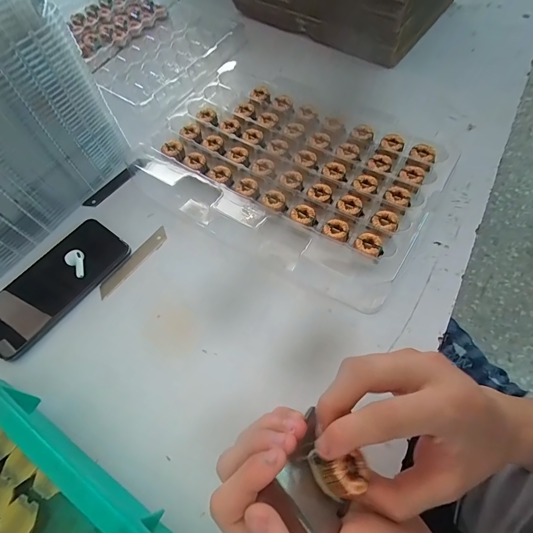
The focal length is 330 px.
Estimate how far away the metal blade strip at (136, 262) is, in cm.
37.0
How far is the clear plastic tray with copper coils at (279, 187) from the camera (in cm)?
39.9
